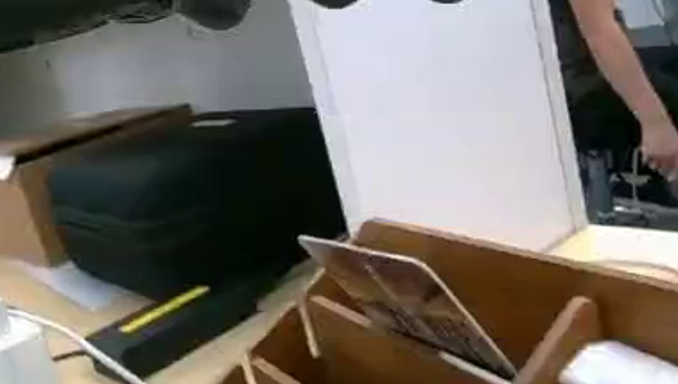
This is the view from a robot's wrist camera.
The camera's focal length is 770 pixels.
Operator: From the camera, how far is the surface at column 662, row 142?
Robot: 163.4 cm
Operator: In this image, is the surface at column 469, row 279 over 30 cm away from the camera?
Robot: no
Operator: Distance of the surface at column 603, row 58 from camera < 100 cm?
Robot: no
